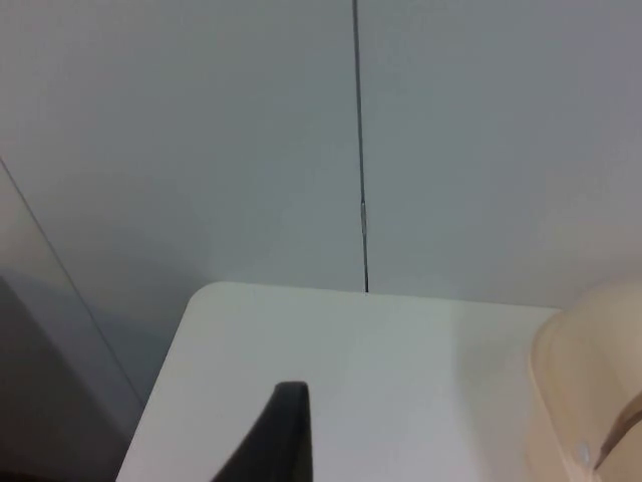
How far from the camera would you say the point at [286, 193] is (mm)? The camera is 638mm from the point at [286, 193].
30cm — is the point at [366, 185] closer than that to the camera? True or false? False
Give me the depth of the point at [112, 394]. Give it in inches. About 41.7in from the camera.
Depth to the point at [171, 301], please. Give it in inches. Its depth is about 32.4in.
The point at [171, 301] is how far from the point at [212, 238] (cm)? They're about 15.6cm apart.
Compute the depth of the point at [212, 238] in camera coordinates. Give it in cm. I'd say 71.2cm.
